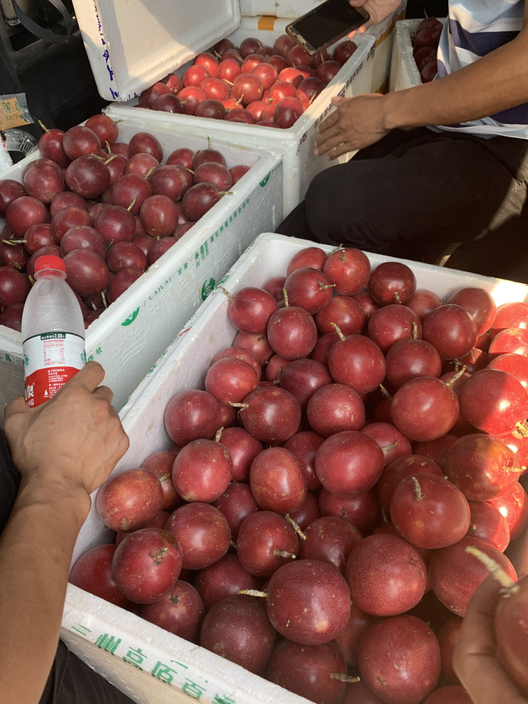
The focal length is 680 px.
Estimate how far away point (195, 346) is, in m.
0.829
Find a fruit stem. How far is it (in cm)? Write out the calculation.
Location: (495, 571)
Endpoints: (470, 545), (516, 592)
Size in the image = sqrt((516 - 470)**2 + (592 - 545)**2) = 66 px
Real size ~ 4.1 cm
Distance = focal length * real size / size in the image = 680 * 4.1 / 66 = 42.2 cm
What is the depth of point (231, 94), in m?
1.460
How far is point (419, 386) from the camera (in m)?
0.729
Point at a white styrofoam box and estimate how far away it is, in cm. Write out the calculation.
Location: (272, 136)
Endpoints: (107, 113), (369, 90)
Size in the image = sqrt((369 - 107)**2 + (113 - 90)**2) = 263 px
Real size ~ 48.5 cm
Distance = focal length * real size / size in the image = 680 * 48.5 / 263 = 125.4 cm
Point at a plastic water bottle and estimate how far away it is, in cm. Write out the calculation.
Location: (51, 332)
Endpoints: (47, 400), (54, 256)
Size in the image = sqrt((54 - 47)**2 + (400 - 256)**2) = 144 px
Real size ~ 14.3 cm
Distance = focal length * real size / size in the image = 680 * 14.3 / 144 = 67.5 cm
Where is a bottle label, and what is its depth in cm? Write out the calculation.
Location: (51, 364)
Endpoints: (26, 402), (71, 332)
Size in the image = sqrt((71 - 26)**2 + (402 - 332)**2) = 83 px
Real size ~ 8.0 cm
Distance = focal length * real size / size in the image = 680 * 8.0 / 83 = 65.5 cm
